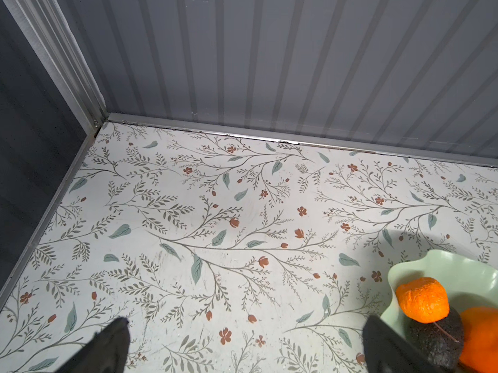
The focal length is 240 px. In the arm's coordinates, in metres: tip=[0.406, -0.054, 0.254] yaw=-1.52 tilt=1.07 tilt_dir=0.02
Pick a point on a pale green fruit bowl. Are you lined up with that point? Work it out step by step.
Pale green fruit bowl: pixel (475, 284)
Spot straight below the gripper: (231, 355)
Error right in the picture ~ 0.325 m
Error up in the picture ~ 0.070 m
Picture right, in the arm's axes = (cos(yaw), sin(yaw)) = (cos(-1.52), sin(-1.52)) = (0.051, -0.999)
Picture up, in the arm's axes = (-sin(yaw), cos(yaw)) = (0.999, 0.051)
Move = error right * picture right + error up * picture up = 0.325 * (0.051, -0.999) + 0.070 * (0.999, 0.051) = (0.087, -0.321) m
Goal = tip + move = (0.406, -0.054) + (0.087, -0.321) = (0.493, -0.375) m
Distance to move = sqrt(0.087**2 + (-0.321)**2) = 0.333 m
Lined up (within 0.02 m)? 0.333 >= 0.02, so no
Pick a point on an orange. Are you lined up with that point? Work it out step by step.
Orange: pixel (421, 296)
Spot straight below the gripper: (231, 355)
Error right in the picture ~ 0.217 m
Error up in the picture ~ 0.049 m
Picture right, in the arm's axes = (cos(yaw), sin(yaw)) = (cos(-1.52), sin(-1.52)) = (0.051, -0.999)
Picture up, in the arm's axes = (-sin(yaw), cos(yaw)) = (0.999, 0.051)
Move = error right * picture right + error up * picture up = 0.217 * (0.051, -0.999) + 0.049 * (0.999, 0.051) = (0.060, -0.214) m
Goal = tip + move = (0.406, -0.054) + (0.060, -0.214) = (0.466, -0.268) m
Distance to move = sqrt(0.060**2 + (-0.214)**2) = 0.222 m
Lined up (within 0.02 m)? 0.222 >= 0.02, so no
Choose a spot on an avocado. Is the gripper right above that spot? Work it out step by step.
Avocado: pixel (442, 351)
Spot straight below the gripper: (231, 355)
Error right in the picture ~ 0.240 m
Error up in the picture ~ -0.001 m
Picture right, in the arm's axes = (cos(yaw), sin(yaw)) = (cos(-1.52), sin(-1.52)) = (0.051, -0.999)
Picture up, in the arm's axes = (-sin(yaw), cos(yaw)) = (0.999, 0.051)
Move = error right * picture right + error up * picture up = 0.240 * (0.051, -0.999) + (-0.001) * (0.999, 0.051) = (0.011, -0.240) m
Goal = tip + move = (0.406, -0.054) + (0.011, -0.240) = (0.417, -0.294) m
Distance to move = sqrt(0.011**2 + (-0.240)**2) = 0.240 m
Lined up (within 0.02 m)? 0.240 >= 0.02, so no
